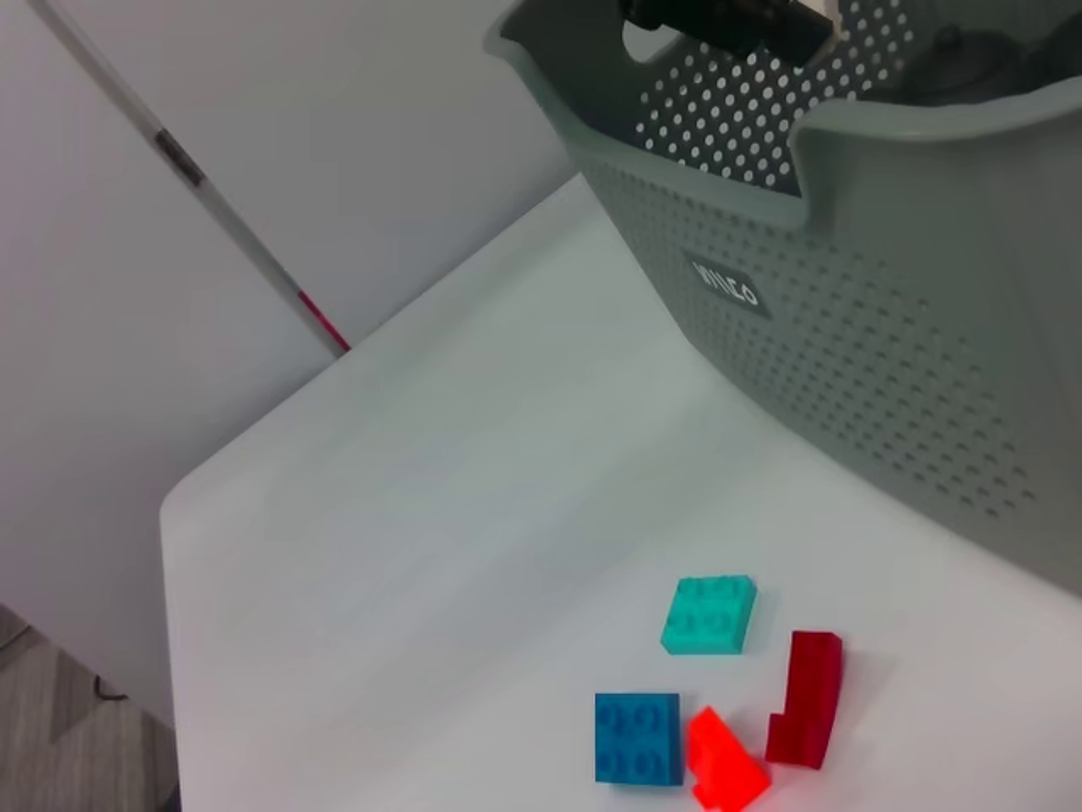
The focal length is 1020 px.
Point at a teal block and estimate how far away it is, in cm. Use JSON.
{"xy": [712, 608], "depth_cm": 39.7}
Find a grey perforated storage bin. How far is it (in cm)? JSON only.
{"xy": [903, 329], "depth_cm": 28.3}
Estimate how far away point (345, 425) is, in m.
0.721
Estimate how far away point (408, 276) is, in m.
0.832
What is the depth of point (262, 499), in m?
0.708
